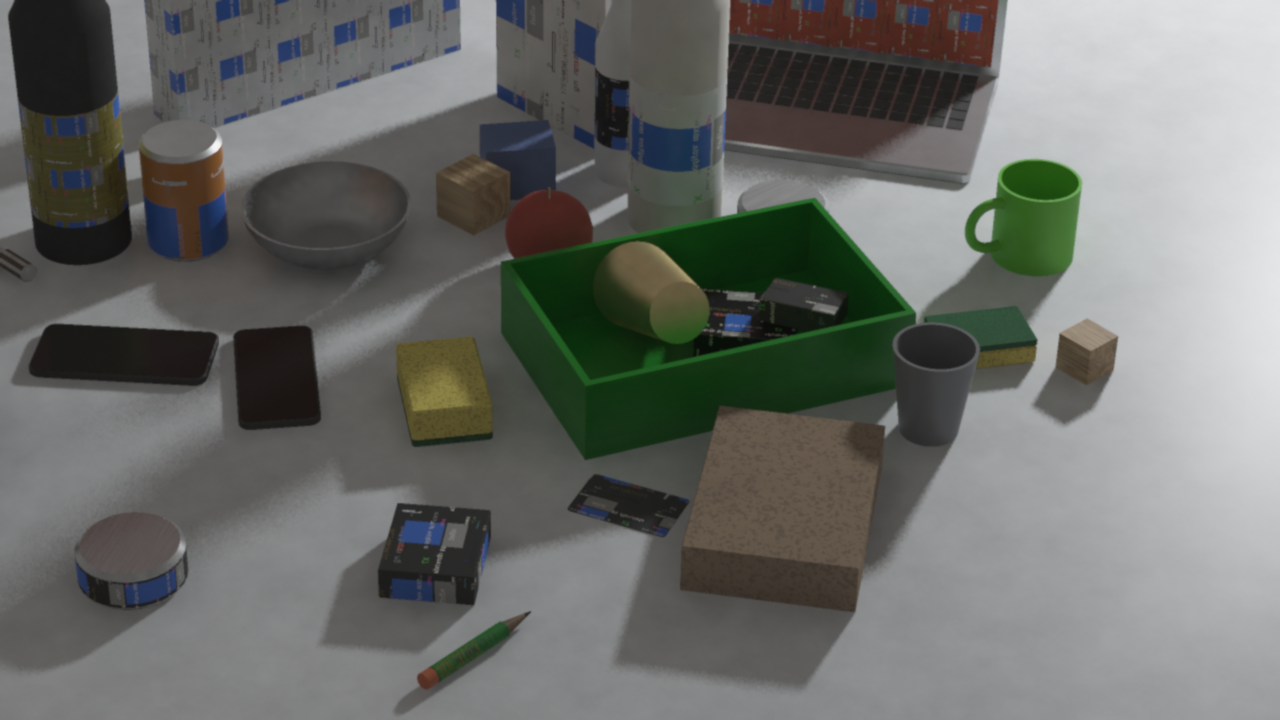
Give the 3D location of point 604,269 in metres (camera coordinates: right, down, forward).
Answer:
(-0.031, -0.078, 2.484)

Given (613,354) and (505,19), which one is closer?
(613,354)

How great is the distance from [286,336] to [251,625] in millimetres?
380

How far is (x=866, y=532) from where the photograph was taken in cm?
223.2

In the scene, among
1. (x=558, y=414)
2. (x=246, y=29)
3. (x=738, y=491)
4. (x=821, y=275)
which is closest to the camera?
(x=738, y=491)

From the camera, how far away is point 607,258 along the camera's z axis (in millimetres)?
2490

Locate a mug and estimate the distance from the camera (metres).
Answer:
(1031, 218), 2.572 metres

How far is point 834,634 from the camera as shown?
218.5 centimetres

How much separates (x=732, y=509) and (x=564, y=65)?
2.203 ft

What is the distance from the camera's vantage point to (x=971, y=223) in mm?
2579

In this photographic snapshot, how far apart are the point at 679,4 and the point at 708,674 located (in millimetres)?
656

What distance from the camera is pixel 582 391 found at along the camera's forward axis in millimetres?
2331

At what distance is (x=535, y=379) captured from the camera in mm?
2446

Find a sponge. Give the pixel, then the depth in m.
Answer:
(444, 391), 2.377 m

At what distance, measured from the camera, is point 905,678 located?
2145 millimetres

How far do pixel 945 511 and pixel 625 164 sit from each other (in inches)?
22.14

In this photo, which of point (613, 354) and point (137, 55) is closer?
point (613, 354)

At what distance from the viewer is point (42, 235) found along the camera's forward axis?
2.587 m

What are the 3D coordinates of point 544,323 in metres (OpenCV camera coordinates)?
(-0.080, -0.030, 2.394)
